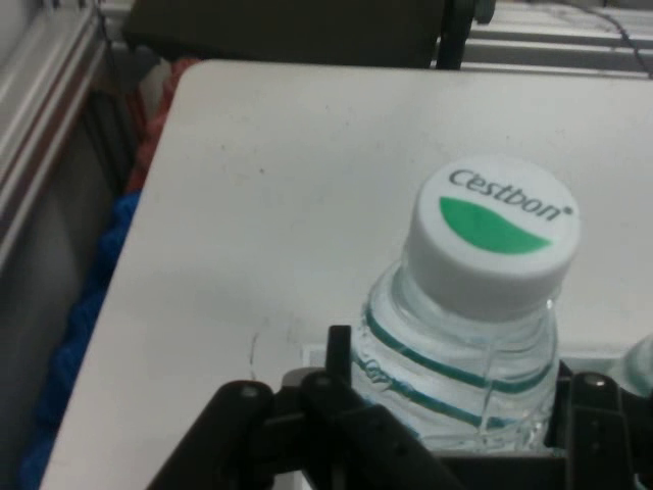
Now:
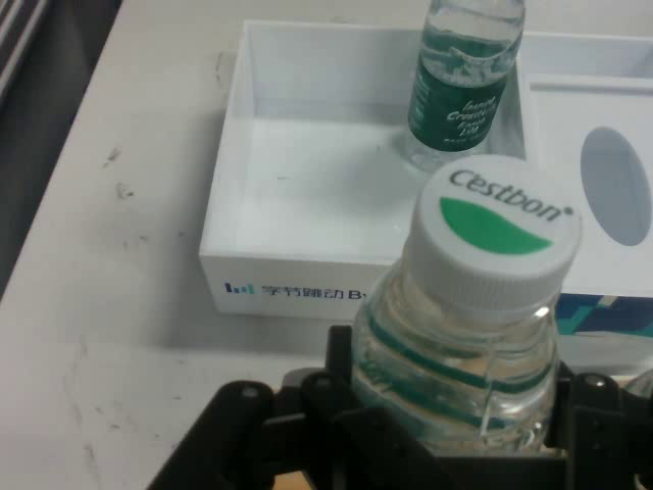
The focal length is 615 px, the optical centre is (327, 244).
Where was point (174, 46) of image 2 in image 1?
[198, 334]
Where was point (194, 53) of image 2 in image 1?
[225, 344]
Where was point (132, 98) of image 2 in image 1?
[139, 428]
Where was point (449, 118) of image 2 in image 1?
out of view
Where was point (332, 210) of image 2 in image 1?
out of view
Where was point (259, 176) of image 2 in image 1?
out of view
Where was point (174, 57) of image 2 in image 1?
[199, 352]
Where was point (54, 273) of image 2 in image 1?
out of view
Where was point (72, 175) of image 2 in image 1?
out of view
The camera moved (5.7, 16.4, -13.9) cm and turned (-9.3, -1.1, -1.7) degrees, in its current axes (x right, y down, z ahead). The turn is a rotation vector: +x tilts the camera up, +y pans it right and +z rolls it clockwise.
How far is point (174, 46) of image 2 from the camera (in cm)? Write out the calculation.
In image 1: (198, 334)
Lens distortion: small
Corrected for the turn = (198, 334) rotated by (9.3, 1.1, 1.7) degrees = (210, 230)
Disparity in y = 230 - 46 = 184 px
Pixels from centre = 230 - 244 = -14 px
Depth = (focal length * move down - pixels from centre * move ahead) / disparity = (615 * 16.4 - (-14) * (-13.9)) / 184 = (10086 - 194.6) / 184 = 9891.4 / 184 = 53.8 cm
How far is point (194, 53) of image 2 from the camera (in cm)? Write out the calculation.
In image 1: (225, 344)
Lens distortion: small
Corrected for the turn = (225, 344) rotated by (9.3, 1.1, 1.7) degrees = (237, 240)
Disparity in y = 240 - 53 = 187 px
Pixels from centre = 240 - 244 = -4 px
Depth = (focal length * move down - pixels from centre * move ahead) / disparity = (615 * 16.4 - (-4) * (-13.9)) / 187 = (10086 - 55.6) / 187 = 10030.4 / 187 = 53.6 cm
